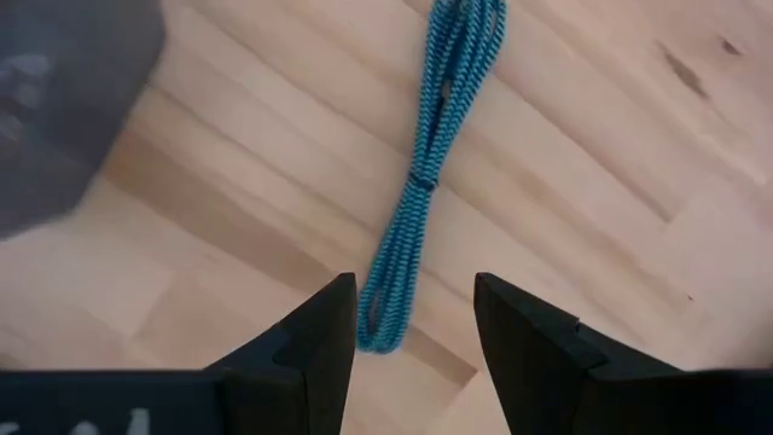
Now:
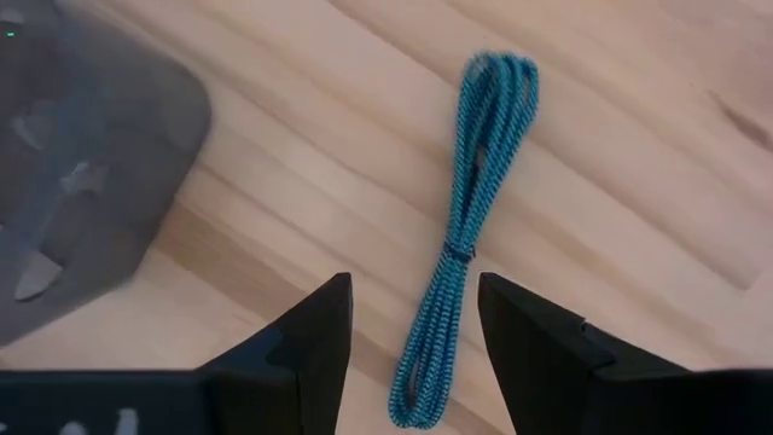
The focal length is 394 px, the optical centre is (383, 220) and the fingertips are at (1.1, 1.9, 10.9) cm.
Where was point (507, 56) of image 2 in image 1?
out of view
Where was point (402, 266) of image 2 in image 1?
[363, 194]
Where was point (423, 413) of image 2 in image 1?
[383, 341]
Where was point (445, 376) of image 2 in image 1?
[404, 306]
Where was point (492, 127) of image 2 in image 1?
[459, 57]
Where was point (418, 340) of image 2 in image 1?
[379, 272]
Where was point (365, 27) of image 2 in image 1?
out of view
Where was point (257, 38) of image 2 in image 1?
out of view
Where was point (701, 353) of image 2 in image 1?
[628, 280]
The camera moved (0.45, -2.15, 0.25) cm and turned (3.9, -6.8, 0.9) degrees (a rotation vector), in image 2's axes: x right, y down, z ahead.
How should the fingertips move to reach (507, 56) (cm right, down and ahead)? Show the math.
Match in image 1: out of view, so can't triangulate
Estimated depth ≈ 16.6 cm
Right of the camera = (x − centre x) × depth / focal length = (507 − 383) × 16.6 / 394 = 5.2 cm
Down from the camera = (y − centre y) × depth / focal length = (56 − 220) × 16.6 / 394 = -6.9 cm
From the fingertips = (right, down, depth) − fingertips = (5.2, -6.9, 16.6) − (1.1, 1.9, 10.9) = (4.1, -8.8, 5.7) cm
Between the fingers? no
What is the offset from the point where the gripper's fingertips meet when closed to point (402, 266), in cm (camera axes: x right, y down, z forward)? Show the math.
Match in image 1: (363, 194)
Lens distortion: small
Corrected for the turn = (363, 194) rotated by (-3.9, 6.8, -0.9) degrees = (410, 221)
Parallax in y = 221 − 266 = -45 px
Pixels from centre = 221 − 220 = 1 px
Depth = (focal length × move down − pixels from centre × move ahead) / parallax = (394 × (-2.15) − 1 × 0.25) / (-45) = (-847.1 − 0.25) / (-45) = -847.35 / (-45) = 18.8 cm
Right of the camera = (x − centre x) × depth / focal length = (402 − 383) × 18.8 / 394 = 0.9 cm
Down from the camera = (y − centre y) × depth / focal length = (266 − 220) × 18.8 / 394 = 2.2 cm
From the fingertips = (right, down, depth) − fingertips = (0.9, 2.2, 18.8) − (1.1, 1.9, 10.9) = (-0.2, 0.3, 7.9) cm
Between the fingers? no
